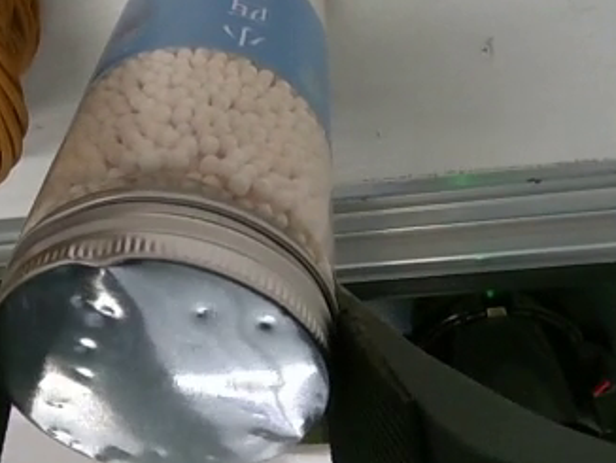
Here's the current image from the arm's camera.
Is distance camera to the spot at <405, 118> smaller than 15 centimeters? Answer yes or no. no
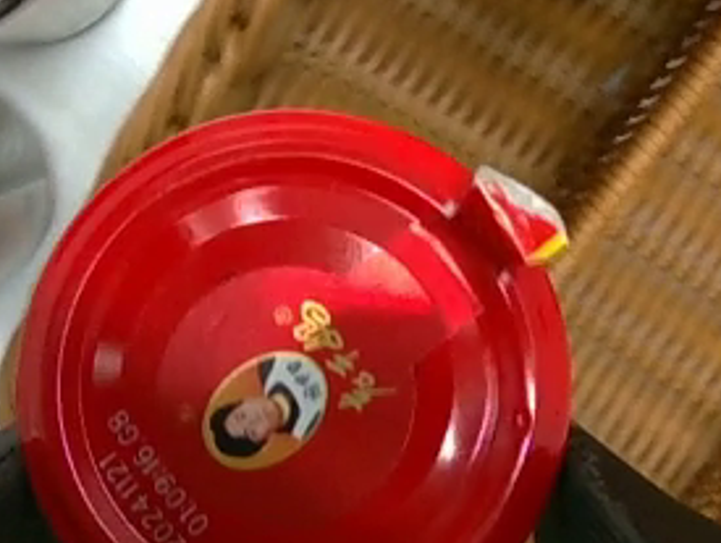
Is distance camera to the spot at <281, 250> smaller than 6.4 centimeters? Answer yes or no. no
